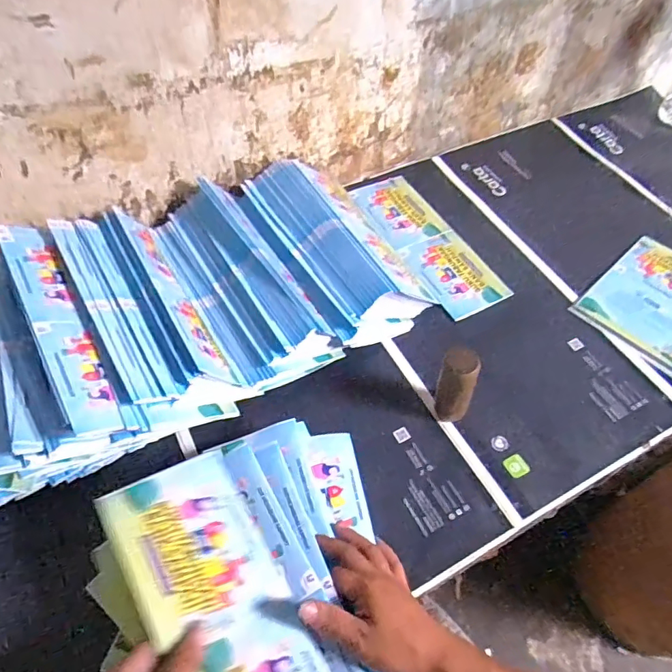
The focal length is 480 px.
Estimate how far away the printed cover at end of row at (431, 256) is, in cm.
75.4
